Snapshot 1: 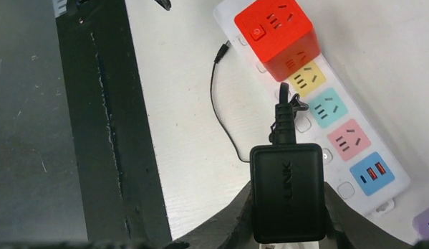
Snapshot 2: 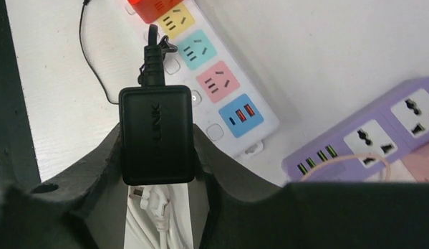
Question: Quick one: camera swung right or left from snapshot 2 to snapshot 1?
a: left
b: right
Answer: a: left

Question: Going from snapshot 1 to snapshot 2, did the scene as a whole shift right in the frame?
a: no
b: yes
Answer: a: no

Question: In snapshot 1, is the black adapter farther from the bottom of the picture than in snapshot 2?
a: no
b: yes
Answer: a: no

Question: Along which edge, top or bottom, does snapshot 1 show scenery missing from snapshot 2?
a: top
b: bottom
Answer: a: top

